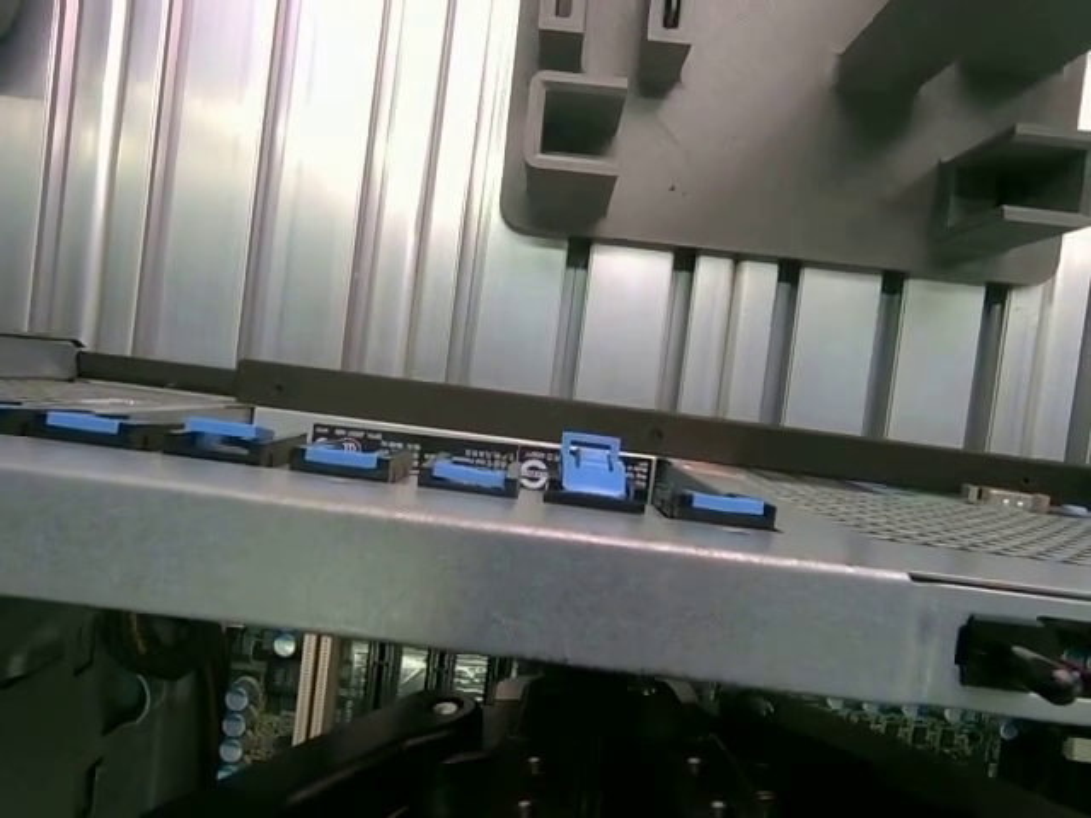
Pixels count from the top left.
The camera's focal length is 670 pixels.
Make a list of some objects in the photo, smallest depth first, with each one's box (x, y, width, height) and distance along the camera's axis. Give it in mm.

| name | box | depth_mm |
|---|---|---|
| metal server chassis | [0, 438, 1091, 286] | 83 |
| black plastic part | [955, 617, 129, 89] | 84 |
| black plastic part | [162, 431, 145, 36] | 104 |
| black plastic part | [26, 412, 151, 40] | 104 |
| black plastic part | [418, 460, 102, 38] | 104 |
| blue plastic latch | [44, 411, 77, 24] | 104 |
| black plastic part | [542, 477, 104, 38] | 104 |
| blue plastic latch | [303, 445, 82, 25] | 105 |
| blue plastic latch | [689, 491, 78, 25] | 105 |
| blue plastic latch | [431, 458, 75, 31] | 106 |
| blue plastic latch | [182, 418, 92, 25] | 106 |
| black plastic part | [288, 446, 125, 38] | 108 |
| blue plastic latch | [561, 433, 66, 65] | 117 |
| black plastic part | [537, 0, 49, 73] | 218 |
| black plastic part | [523, 72, 104, 151] | 219 |
| black plastic part | [638, 0, 54, 95] | 221 |
| black plastic part | [932, 124, 159, 138] | 226 |
| black plastic part | [237, 361, 854, 143] | 236 |
| gray plastic panel | [501, 0, 583, 283] | 244 |

